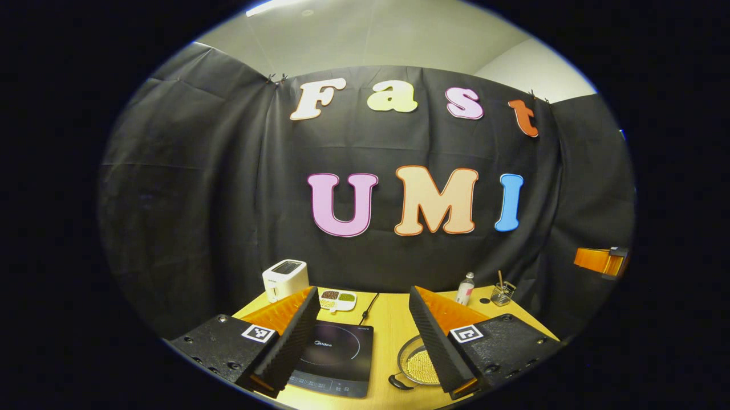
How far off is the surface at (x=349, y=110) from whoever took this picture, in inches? Roughly 28.6 inches.
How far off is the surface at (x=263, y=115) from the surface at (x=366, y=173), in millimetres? About 726 millimetres.
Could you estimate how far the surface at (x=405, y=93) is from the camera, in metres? Around 0.673 metres.
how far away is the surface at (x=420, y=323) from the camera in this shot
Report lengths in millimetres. Looks like 102 millimetres.
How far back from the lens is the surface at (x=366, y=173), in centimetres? 71.6 centimetres from the camera.
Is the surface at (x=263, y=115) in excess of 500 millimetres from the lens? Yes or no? Yes
